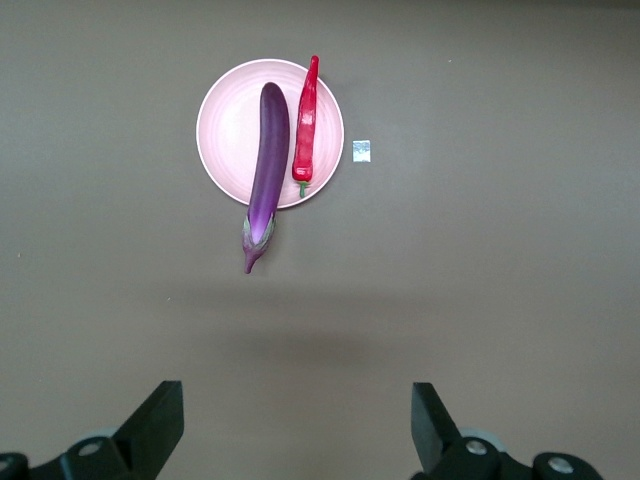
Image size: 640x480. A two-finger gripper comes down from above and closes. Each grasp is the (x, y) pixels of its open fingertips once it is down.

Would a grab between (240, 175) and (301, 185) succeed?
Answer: Yes

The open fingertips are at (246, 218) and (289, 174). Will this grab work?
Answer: No

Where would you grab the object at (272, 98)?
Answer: [[249, 177], [292, 183]]

